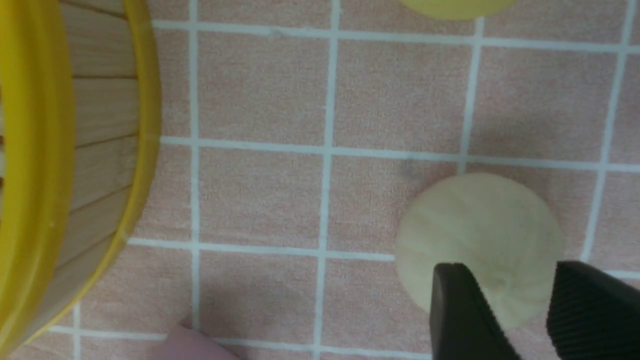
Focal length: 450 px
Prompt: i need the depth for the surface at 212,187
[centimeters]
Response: Approximately 17.2 cm.

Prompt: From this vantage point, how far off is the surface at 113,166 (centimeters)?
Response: Estimated at 13.9 cm.

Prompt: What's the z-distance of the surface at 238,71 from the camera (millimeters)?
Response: Maybe 162 mm.

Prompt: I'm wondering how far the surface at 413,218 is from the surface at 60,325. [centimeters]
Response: I'd say 15.1 cm.

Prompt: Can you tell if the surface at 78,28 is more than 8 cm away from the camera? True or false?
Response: true

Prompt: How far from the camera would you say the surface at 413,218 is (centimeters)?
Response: Roughly 14.6 cm from the viewpoint.

